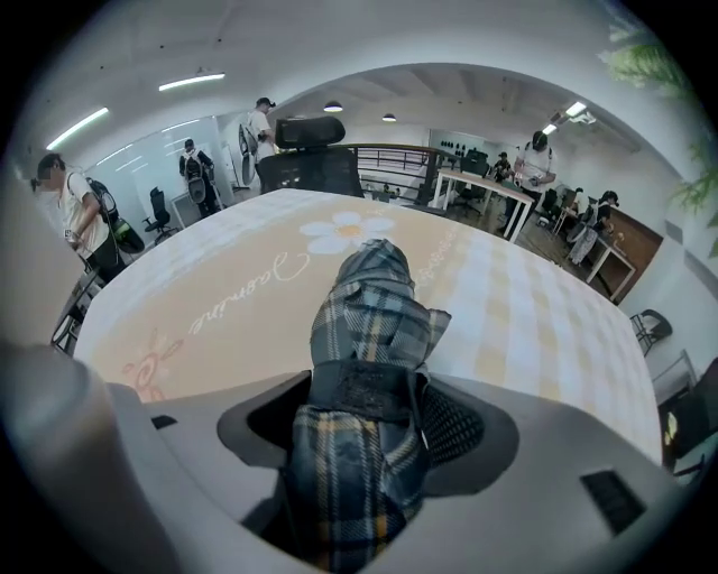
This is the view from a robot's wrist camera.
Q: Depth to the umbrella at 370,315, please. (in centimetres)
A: 9.0 cm from the camera.
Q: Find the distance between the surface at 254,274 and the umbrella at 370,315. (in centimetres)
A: 20.4 cm or so.
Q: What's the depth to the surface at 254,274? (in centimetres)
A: Depth: 21.6 cm.
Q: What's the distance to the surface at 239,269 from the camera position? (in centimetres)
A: Looks like 22.4 cm.
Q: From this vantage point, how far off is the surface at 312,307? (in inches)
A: 6.9 in.
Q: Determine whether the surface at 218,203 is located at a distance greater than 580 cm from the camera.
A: Nope.
